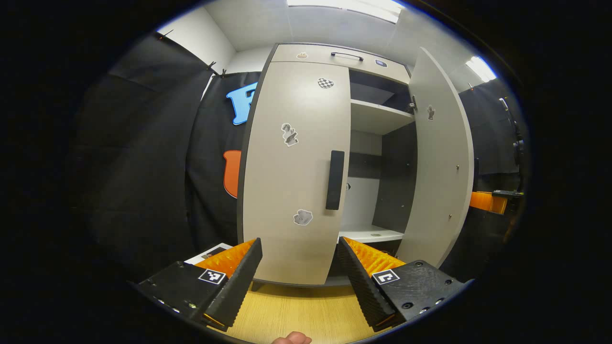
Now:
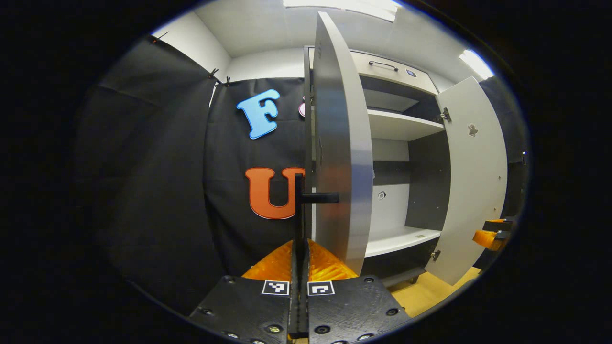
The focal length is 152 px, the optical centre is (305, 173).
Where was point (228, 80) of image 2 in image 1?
[224, 72]
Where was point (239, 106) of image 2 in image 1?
[228, 95]
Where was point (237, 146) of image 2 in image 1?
[221, 130]
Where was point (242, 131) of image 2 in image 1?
[227, 117]
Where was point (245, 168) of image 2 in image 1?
[224, 150]
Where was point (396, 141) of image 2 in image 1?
[371, 135]
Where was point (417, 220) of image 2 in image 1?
[382, 219]
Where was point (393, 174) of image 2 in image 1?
[360, 166]
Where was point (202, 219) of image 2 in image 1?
[180, 192]
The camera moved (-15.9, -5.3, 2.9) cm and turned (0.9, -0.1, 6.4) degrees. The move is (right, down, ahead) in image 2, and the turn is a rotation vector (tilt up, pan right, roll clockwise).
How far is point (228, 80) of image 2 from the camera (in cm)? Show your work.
Same point in image 1: (224, 72)
Lens distortion: too large to triangulate
Depth ≈ 72.3 cm
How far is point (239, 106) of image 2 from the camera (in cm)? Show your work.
Same point in image 1: (228, 95)
Lens distortion: too large to triangulate
Depth ≈ 73.5 cm
